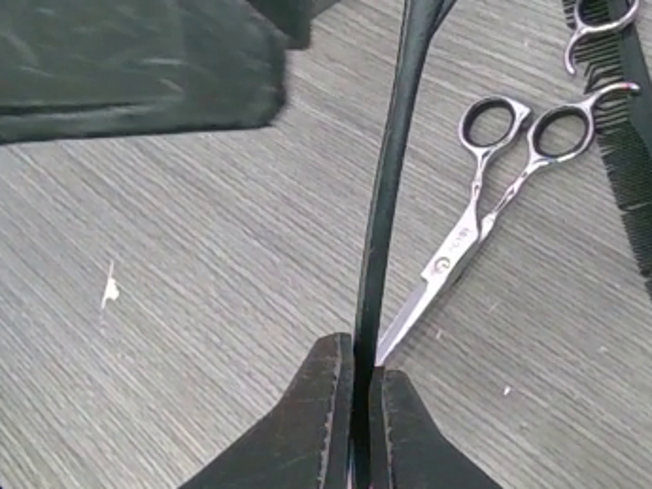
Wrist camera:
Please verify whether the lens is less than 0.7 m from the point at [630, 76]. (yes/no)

Yes

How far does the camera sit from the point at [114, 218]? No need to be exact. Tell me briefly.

Roughly 0.41 m from the viewpoint.

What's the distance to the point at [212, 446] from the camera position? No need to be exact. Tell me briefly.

About 0.33 m from the camera.

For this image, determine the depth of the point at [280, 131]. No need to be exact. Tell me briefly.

0.38 m or so.

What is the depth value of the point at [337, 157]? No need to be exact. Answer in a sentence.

I'd say 0.36 m.

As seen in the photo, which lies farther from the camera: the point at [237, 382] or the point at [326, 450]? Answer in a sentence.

The point at [237, 382] is deeper.

